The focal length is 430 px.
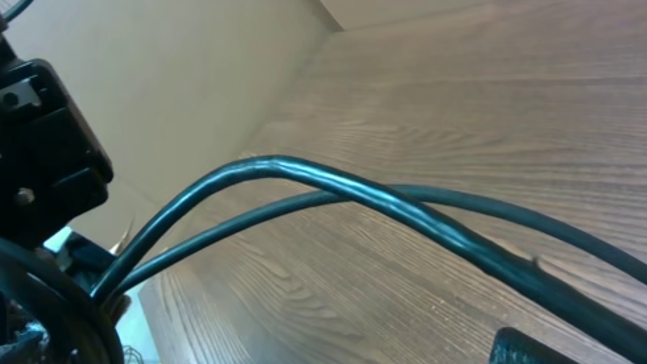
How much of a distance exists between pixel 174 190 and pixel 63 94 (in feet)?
2.75

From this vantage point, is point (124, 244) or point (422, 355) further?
point (124, 244)

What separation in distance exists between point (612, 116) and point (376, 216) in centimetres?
27.9

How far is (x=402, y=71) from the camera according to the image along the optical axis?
29.97 inches

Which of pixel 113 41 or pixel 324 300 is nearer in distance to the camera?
pixel 324 300

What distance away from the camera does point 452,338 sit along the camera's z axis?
1.364 feet

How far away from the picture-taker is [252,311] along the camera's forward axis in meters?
0.64

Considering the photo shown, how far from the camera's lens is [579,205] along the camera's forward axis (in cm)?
41.6

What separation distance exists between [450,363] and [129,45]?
0.84 metres

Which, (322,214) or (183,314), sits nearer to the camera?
(322,214)

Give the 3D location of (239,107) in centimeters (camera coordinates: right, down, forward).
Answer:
(-20.6, -18.0, 102.9)

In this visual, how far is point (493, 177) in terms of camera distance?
0.50 meters

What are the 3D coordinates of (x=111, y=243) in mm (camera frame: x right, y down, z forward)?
(-480, 139, 927)

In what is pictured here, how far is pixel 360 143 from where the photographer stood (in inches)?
28.22

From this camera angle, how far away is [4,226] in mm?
163

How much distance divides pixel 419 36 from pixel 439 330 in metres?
0.55

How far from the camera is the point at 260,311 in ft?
2.06
